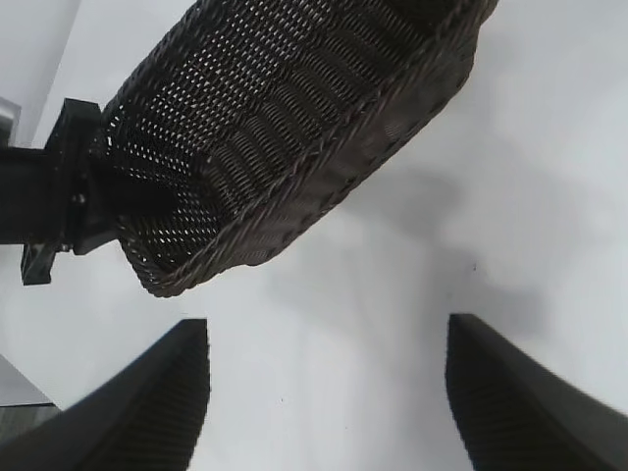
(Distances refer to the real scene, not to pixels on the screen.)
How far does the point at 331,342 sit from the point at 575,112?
220 millimetres

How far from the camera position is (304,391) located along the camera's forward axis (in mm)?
369

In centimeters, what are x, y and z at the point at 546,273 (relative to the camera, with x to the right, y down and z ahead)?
(13.4, 2.8, 29.7)

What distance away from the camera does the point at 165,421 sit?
0.307 ft

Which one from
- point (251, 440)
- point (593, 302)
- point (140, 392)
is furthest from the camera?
point (251, 440)

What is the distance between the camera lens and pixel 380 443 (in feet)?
1.073

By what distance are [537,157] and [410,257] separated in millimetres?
102

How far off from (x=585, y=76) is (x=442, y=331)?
0.182 meters

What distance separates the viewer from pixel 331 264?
37.8 cm

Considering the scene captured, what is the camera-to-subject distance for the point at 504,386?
0.089 metres

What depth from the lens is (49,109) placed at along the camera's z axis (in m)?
0.705

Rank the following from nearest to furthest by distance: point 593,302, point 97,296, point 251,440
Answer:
point 593,302 → point 251,440 → point 97,296

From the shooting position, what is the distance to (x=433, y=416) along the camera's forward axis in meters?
0.311

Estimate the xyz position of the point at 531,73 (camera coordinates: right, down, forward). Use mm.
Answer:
(141, -100, 334)

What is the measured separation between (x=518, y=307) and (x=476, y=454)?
0.214m

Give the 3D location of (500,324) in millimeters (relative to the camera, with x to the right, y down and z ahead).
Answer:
(110, 60, 303)

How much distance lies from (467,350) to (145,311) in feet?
1.481

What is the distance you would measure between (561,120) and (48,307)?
56.7 cm

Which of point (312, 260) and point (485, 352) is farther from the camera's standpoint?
point (312, 260)

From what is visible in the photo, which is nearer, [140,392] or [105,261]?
[140,392]

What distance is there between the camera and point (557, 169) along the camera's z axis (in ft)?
1.013

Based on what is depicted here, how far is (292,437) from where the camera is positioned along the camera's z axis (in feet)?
1.197
